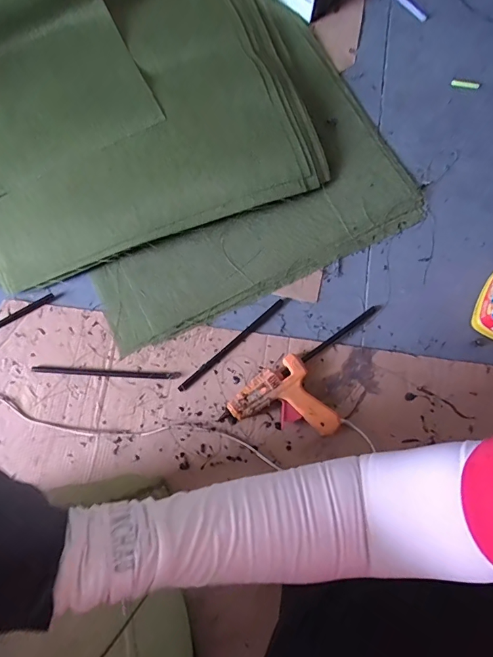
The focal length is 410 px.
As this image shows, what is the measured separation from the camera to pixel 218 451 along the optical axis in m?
0.748

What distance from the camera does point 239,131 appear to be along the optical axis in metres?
0.857

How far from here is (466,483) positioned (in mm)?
245

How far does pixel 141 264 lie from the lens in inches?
32.24

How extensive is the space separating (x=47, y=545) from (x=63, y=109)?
86.1 cm

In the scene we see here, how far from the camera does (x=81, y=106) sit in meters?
0.827

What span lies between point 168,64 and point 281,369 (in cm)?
70.5

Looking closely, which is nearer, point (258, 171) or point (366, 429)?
point (366, 429)

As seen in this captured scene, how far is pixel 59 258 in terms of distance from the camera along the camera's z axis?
2.626ft

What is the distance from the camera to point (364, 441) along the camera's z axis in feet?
2.453

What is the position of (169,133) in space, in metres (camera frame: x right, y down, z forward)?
(-0.157, -0.400, 0.839)

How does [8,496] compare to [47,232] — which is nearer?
[8,496]

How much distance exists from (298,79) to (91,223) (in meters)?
0.550

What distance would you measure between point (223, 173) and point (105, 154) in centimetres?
23.5

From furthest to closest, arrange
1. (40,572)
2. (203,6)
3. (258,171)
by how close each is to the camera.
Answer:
1. (203,6)
2. (258,171)
3. (40,572)

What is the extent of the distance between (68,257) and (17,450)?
0.370m

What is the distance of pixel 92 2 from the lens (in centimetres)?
89.4

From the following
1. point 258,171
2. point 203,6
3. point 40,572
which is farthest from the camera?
point 203,6

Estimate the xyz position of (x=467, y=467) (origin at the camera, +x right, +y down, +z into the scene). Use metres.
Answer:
(0.135, 0.085, 0.251)

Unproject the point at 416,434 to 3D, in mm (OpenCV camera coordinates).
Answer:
(315, 196, 758)

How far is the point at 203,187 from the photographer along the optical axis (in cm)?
81.8

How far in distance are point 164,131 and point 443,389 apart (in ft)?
2.468
